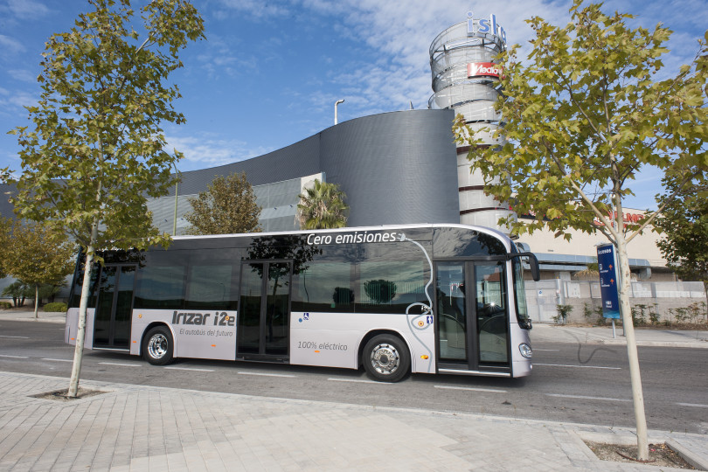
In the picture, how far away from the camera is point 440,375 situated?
9297mm

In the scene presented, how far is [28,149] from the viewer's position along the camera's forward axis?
681 centimetres

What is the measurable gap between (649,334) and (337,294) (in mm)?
15310

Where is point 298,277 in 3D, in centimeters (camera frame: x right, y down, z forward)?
(-131, 98, 940)

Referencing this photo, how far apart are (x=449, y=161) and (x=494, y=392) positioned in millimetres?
29214

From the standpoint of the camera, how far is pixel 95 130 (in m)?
7.03

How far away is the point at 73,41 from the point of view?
6895mm

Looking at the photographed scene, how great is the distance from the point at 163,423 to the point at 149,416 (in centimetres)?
44

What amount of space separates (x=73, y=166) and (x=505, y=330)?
27.5 ft

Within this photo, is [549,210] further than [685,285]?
No

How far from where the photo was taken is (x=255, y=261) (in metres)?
9.82

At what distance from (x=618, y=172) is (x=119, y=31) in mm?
8679

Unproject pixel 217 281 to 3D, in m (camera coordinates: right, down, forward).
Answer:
(-3.46, 1.16, 10.04)

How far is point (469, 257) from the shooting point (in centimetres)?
822

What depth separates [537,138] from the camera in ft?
15.9

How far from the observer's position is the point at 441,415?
5.76m

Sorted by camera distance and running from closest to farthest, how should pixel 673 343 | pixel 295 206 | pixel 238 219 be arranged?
pixel 673 343 → pixel 238 219 → pixel 295 206

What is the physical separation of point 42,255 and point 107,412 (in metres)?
31.1

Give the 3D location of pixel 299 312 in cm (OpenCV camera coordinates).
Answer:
(-127, 178, 923)

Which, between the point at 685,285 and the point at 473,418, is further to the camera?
the point at 685,285

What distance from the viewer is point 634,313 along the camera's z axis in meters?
20.4

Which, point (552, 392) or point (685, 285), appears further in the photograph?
point (685, 285)

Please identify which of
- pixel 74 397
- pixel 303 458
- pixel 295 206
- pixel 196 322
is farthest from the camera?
pixel 295 206
